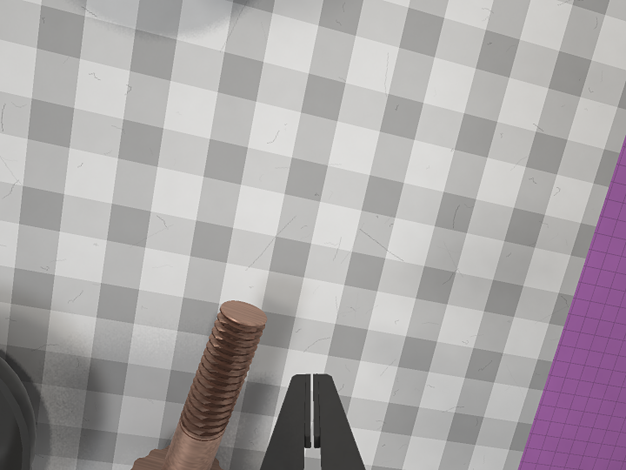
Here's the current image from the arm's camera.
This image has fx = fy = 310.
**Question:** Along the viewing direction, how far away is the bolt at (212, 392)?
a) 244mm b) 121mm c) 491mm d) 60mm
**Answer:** b)

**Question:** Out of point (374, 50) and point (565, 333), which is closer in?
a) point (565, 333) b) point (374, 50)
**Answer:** b)

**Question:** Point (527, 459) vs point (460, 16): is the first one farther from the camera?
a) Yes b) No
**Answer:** a)

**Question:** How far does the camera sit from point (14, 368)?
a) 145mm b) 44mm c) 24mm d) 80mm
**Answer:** a)

